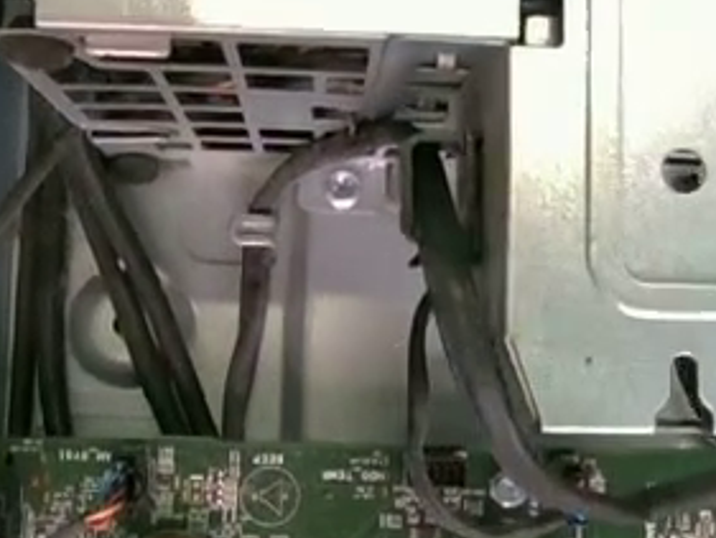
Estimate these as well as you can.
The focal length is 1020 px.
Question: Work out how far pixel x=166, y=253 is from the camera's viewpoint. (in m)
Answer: about 0.233m

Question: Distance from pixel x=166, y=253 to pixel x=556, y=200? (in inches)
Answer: about 4.7in

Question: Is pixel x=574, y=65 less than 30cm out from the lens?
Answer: yes

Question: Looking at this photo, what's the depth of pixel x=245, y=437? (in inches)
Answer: about 8.9in

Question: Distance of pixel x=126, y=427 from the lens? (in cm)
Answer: about 22.9cm

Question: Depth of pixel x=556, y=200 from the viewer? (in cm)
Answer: about 13.7cm

